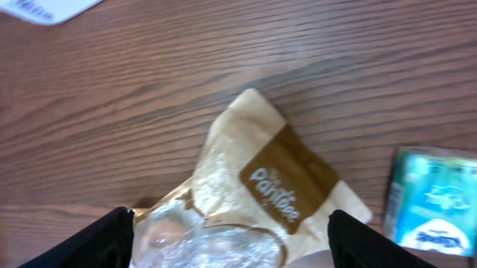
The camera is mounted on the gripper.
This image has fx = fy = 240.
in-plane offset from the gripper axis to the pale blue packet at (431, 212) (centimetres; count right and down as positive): +13.5, +4.8
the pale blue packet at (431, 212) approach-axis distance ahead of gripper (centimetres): 5.8
